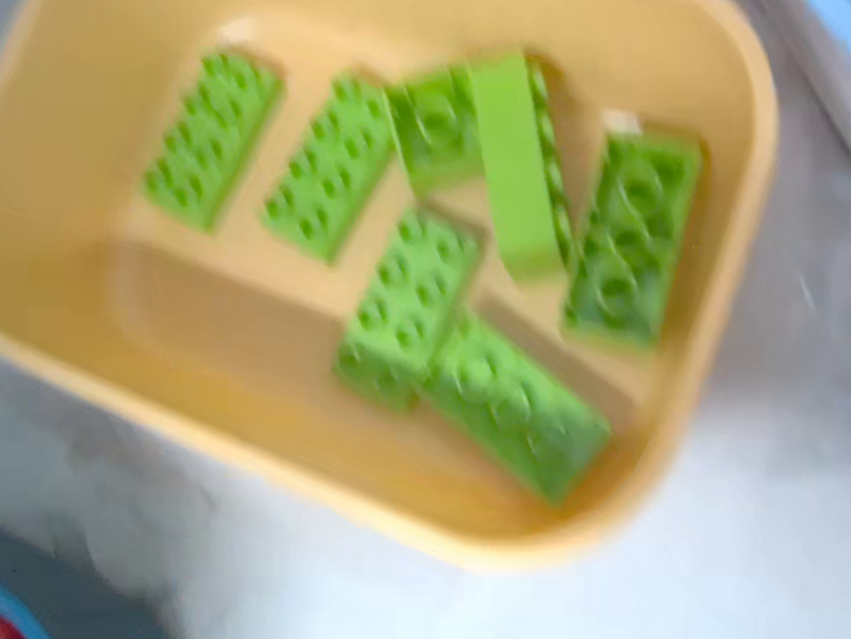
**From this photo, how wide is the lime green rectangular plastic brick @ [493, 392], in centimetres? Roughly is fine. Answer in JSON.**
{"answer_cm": 3}

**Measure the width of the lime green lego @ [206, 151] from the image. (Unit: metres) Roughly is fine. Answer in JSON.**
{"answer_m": 0.03}

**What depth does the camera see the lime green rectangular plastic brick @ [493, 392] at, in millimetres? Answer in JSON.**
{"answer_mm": 247}

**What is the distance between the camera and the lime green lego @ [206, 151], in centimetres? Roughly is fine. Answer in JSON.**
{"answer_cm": 28}

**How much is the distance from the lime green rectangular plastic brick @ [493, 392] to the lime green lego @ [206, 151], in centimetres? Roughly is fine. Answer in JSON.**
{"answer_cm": 15}

